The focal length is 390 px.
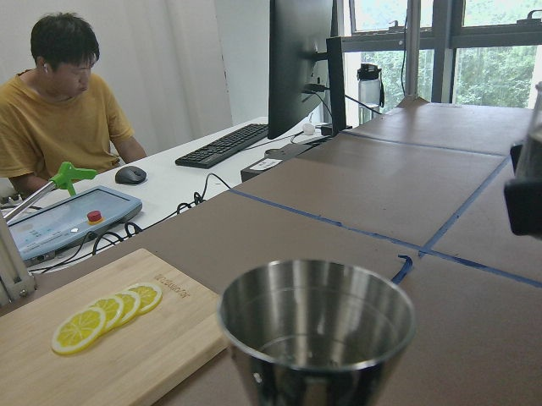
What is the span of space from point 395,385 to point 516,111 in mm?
996

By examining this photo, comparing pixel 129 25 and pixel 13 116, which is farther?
pixel 129 25

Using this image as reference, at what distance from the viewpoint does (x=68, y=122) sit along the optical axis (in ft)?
5.029

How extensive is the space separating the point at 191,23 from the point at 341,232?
2.076 metres

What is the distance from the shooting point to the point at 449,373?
13.80 inches

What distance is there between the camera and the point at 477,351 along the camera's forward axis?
1.208 feet

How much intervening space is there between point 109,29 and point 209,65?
69.7 cm

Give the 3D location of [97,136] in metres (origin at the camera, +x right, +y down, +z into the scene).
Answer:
(-0.723, -0.286, 1.640)

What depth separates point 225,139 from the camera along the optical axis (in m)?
1.437

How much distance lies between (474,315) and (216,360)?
0.270 meters

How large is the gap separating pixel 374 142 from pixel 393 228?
418 millimetres

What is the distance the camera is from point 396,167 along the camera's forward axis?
795 millimetres

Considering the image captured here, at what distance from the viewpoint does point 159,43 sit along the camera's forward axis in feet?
7.818

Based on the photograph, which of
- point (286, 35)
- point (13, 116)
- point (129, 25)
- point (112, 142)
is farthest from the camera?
point (129, 25)

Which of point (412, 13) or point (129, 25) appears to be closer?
point (412, 13)

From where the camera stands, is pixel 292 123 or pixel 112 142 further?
pixel 112 142

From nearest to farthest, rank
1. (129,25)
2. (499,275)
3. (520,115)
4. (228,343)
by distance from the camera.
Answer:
1. (228,343)
2. (499,275)
3. (520,115)
4. (129,25)

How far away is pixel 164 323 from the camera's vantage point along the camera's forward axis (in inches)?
16.66

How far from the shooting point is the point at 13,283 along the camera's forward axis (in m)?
0.503

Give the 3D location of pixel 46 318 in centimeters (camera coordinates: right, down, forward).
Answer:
(-26.0, 13.1, 45.2)

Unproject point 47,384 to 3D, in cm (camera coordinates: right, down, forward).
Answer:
(-20.8, 16.7, 36.5)

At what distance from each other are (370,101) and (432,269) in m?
0.889

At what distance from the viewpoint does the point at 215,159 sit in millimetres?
1251
